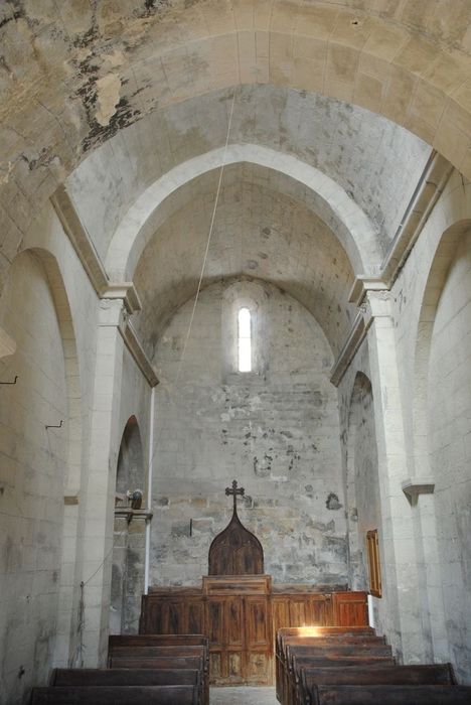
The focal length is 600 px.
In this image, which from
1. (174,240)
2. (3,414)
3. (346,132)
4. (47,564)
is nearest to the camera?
(3,414)

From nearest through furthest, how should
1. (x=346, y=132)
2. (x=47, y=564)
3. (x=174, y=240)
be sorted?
(x=47, y=564) → (x=346, y=132) → (x=174, y=240)

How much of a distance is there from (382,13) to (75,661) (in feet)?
25.6

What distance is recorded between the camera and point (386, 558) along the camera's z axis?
8320 mm

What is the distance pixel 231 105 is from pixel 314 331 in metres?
6.48

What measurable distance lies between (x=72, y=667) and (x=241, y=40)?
7.31 meters

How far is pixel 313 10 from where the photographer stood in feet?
15.0

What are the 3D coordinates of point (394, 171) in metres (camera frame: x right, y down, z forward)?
(2.14, -2.44, 8.07)

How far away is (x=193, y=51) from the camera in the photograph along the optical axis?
498cm

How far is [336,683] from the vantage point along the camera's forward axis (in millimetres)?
6629

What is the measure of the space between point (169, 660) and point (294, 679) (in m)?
1.61

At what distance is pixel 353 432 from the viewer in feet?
41.7

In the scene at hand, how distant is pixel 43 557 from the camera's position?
6965 mm

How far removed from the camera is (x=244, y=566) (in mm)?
12633

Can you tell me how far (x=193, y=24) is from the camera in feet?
15.4

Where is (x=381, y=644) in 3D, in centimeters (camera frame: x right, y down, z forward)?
(210, 417, 855)

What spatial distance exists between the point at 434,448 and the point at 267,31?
206 inches

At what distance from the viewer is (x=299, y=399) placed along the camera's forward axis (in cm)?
1391

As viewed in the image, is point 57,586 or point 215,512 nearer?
point 57,586

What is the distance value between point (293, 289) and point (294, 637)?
7733 mm

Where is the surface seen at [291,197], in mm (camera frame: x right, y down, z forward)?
(1013, -2802, 10820)

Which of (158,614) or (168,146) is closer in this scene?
(168,146)

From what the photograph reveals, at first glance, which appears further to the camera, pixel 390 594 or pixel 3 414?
pixel 390 594
